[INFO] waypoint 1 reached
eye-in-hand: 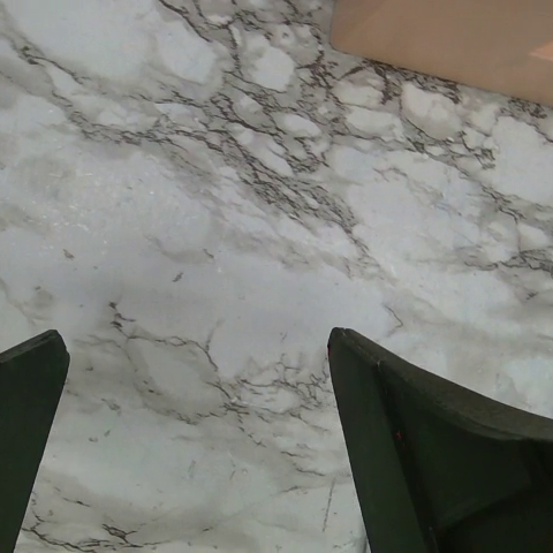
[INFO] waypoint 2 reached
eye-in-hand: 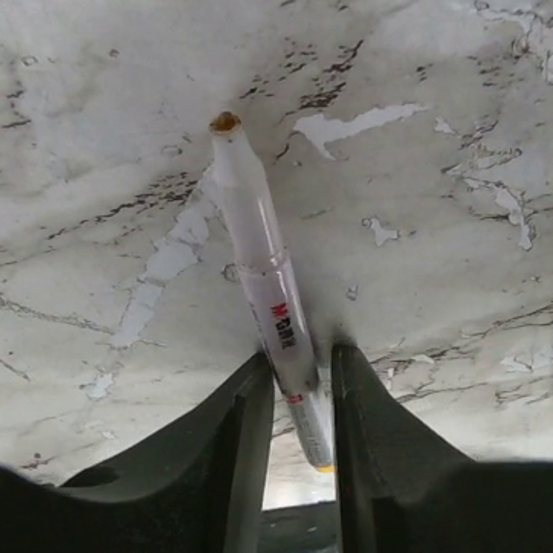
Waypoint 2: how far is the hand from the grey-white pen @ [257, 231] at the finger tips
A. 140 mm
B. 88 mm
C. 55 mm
C
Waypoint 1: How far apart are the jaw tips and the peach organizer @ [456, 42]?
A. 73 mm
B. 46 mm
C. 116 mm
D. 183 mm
D
